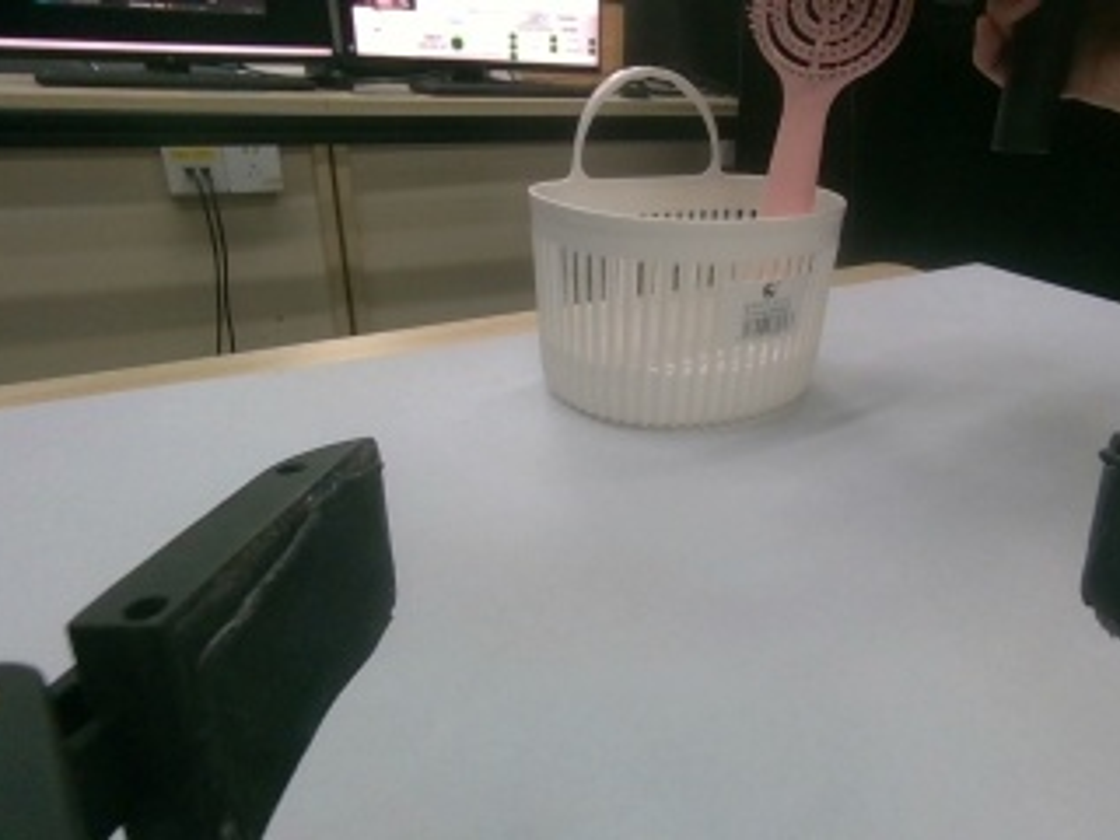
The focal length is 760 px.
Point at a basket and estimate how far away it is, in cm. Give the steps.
Location: (684, 281)
Endpoints: (534, 225), (826, 281)
Size in the image = √((826 − 534)² + (281 − 225)²) = 297 px
Actual size ≈ 13.9 cm
Depth = focal length × actual size ÷ size in the image = 760 × 13.9 ÷ 297 = 35.6 cm
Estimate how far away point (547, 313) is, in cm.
36.4
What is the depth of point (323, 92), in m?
1.34
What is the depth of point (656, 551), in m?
0.27
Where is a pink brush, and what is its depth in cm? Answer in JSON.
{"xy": [827, 40], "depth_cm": 32.7}
